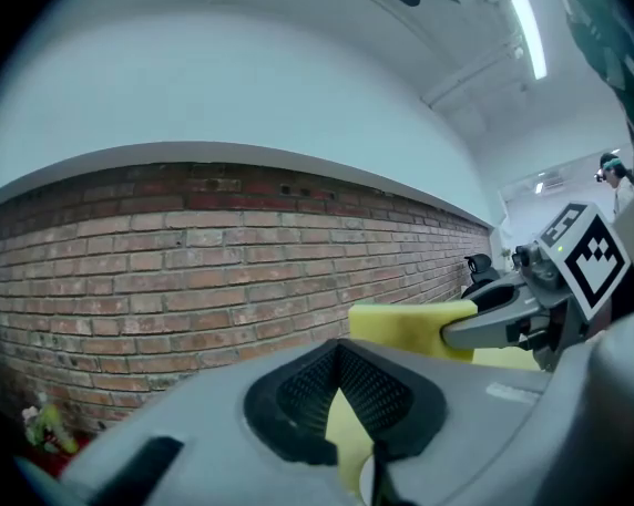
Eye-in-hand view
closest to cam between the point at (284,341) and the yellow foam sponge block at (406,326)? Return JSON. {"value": "yellow foam sponge block at (406,326)"}
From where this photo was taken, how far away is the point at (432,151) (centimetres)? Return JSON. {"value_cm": 98.0}
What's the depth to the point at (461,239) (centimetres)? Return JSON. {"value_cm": 124.4}
